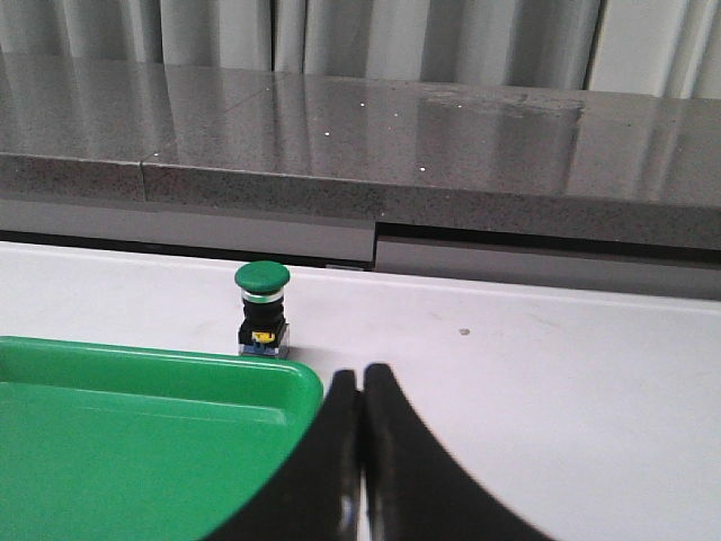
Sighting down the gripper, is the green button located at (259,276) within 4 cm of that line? No
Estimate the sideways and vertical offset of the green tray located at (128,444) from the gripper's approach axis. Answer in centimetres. Left: 14 cm / down: 15 cm
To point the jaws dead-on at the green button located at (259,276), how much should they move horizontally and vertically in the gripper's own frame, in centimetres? Left: 7 cm / down: 8 cm
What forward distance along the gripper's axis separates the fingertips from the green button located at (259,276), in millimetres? About 254 mm
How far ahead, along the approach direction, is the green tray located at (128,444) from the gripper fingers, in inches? About 7 in
